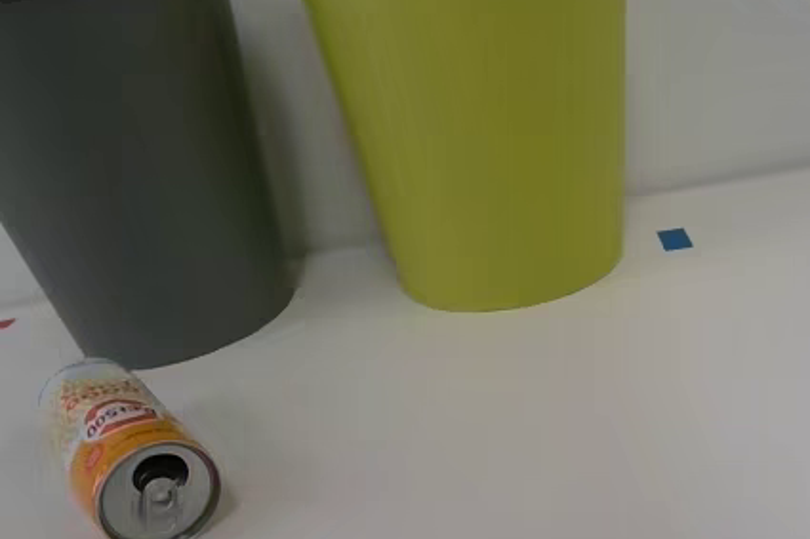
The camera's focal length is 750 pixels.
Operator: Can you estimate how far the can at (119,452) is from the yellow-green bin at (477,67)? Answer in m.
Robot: 0.257 meters
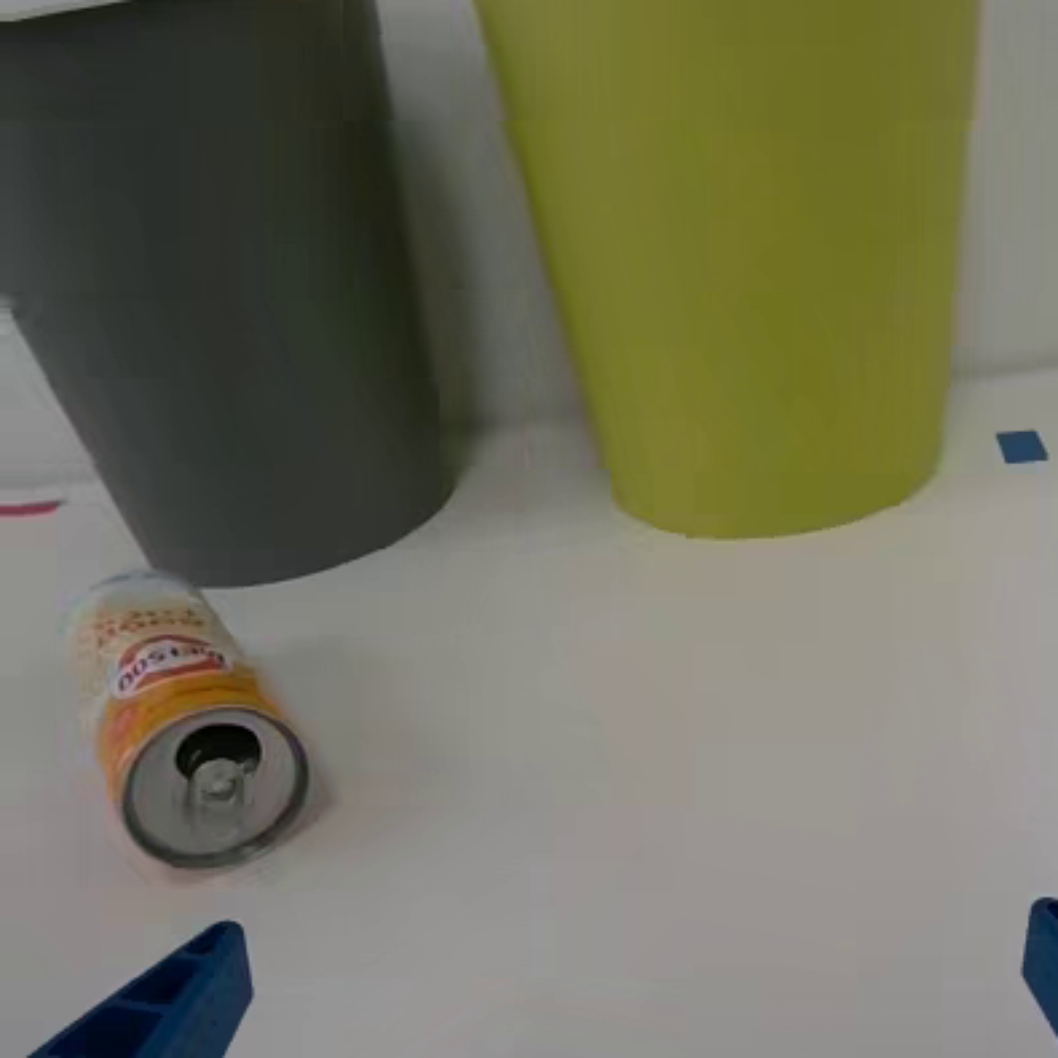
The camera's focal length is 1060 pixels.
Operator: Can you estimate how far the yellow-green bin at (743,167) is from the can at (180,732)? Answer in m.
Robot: 0.257 meters
